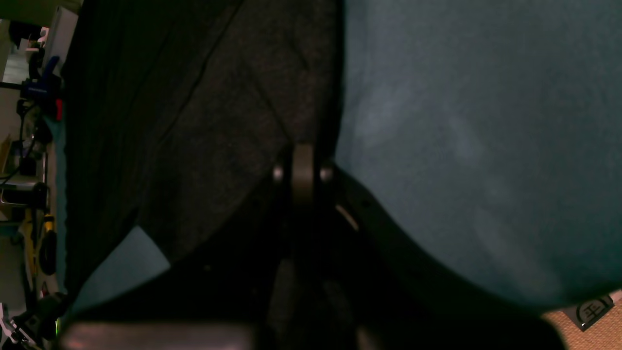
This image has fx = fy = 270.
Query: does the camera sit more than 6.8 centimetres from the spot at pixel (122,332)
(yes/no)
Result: No.
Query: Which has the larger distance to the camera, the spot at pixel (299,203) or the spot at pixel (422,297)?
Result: The spot at pixel (299,203).
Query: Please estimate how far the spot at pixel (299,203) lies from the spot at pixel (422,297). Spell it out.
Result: Five centimetres.
